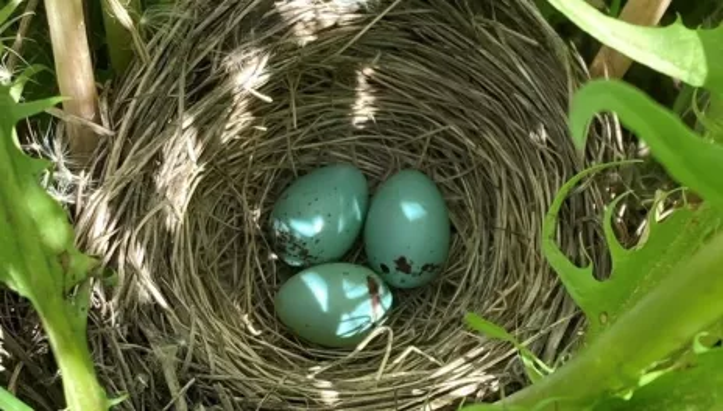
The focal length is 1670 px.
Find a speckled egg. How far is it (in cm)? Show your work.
Pixel: (407, 231)
Edges: (405, 287), (409, 170)
Size in the image = √((409 − 405)² + (287 − 170)²) = 117 px
True size ≈ 2.2 cm
Distance = focal length × true size ÷ size in the image = 1670 × 2.2 ÷ 117 = 31.4 cm
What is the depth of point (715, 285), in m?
0.197
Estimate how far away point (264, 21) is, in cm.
30.6
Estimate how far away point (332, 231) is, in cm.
31.8
